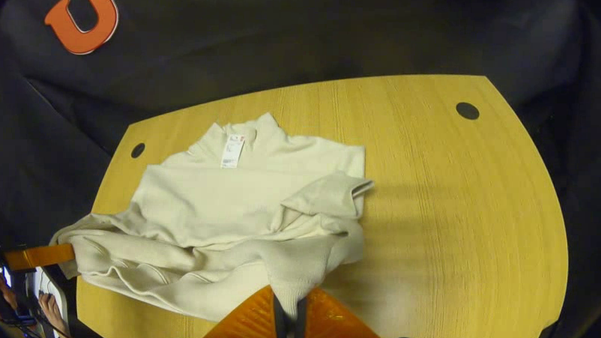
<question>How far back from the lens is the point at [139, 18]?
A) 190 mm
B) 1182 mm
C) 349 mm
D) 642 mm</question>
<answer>C</answer>
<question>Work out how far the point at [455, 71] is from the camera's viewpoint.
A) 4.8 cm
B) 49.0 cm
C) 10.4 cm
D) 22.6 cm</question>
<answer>B</answer>
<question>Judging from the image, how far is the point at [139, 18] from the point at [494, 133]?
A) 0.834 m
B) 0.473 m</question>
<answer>A</answer>
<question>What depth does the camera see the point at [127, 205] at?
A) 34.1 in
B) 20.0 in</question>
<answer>B</answer>
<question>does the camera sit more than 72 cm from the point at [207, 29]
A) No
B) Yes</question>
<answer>A</answer>
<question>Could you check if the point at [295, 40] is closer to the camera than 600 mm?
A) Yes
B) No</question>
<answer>A</answer>
